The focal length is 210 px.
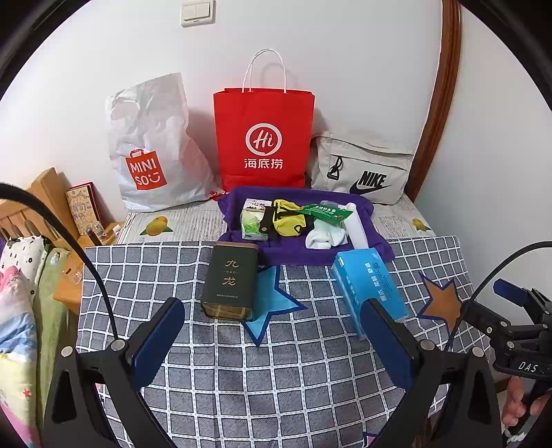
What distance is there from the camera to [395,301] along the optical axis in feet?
0.982

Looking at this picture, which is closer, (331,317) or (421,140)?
(331,317)

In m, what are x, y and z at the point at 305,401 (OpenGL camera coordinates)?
(0.048, -0.237, -0.241)

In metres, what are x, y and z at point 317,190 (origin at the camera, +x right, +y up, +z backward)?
(0.119, 0.129, -0.540)

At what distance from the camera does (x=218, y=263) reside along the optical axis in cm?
33.0

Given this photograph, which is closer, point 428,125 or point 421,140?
point 428,125

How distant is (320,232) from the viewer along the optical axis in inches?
17.11

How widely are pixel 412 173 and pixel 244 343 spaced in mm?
847

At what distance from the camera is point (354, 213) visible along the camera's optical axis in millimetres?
405

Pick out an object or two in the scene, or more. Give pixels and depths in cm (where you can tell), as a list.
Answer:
- red paper bag (264, 138): 45.6 cm
- grey Nike bag (362, 169): 51.2 cm
- green packet (328, 212): 43.6 cm
- white Miniso bag (148, 148): 35.2 cm
- yellow-black pouch (288, 221): 43.4 cm
- purple towel (374, 245)

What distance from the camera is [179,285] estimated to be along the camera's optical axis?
355mm

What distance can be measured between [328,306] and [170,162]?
1.393ft

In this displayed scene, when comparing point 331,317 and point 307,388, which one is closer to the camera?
point 307,388

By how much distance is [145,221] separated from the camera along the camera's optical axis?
1.539ft

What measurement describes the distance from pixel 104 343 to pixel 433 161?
1093 millimetres

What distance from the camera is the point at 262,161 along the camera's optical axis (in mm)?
501

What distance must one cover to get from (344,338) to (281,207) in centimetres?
31.3

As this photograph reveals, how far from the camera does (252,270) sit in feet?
1.081
